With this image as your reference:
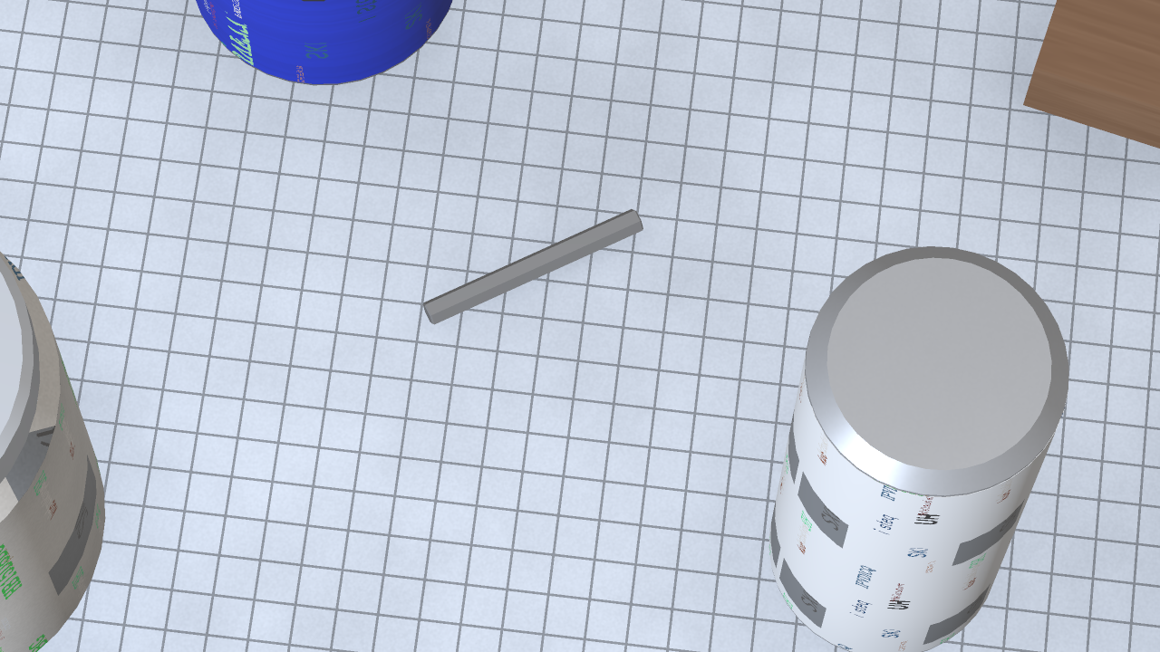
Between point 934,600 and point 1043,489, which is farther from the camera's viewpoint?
point 1043,489

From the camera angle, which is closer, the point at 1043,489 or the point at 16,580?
the point at 16,580

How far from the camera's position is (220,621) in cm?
89.6

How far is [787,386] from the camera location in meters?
0.917

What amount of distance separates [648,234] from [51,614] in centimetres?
17.0

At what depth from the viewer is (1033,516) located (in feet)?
2.976

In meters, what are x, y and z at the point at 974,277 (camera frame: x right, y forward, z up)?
(0.079, 0.784, 0.010)

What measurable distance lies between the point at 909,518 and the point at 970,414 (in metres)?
0.028

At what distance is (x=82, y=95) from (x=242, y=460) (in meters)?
0.101

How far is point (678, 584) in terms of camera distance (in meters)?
0.900

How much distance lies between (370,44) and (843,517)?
0.187 metres

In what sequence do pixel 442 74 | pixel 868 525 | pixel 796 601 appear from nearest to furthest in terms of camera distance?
pixel 868 525 < pixel 796 601 < pixel 442 74

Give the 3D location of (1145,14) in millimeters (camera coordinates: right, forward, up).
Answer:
(134, 926, 74)

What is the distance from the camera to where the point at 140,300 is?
3.026 ft

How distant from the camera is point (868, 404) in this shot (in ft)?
2.541

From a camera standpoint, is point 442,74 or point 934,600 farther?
point 442,74

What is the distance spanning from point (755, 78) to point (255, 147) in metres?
0.122

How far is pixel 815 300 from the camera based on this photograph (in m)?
0.924

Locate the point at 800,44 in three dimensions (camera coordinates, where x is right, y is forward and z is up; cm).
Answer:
(5.4, 94.7, 6.8)

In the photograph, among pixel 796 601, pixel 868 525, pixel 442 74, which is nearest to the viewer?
pixel 868 525

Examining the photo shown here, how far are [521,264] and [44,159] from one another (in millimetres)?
118

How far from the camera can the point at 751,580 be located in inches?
35.48

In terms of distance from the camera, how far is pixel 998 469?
0.772 m
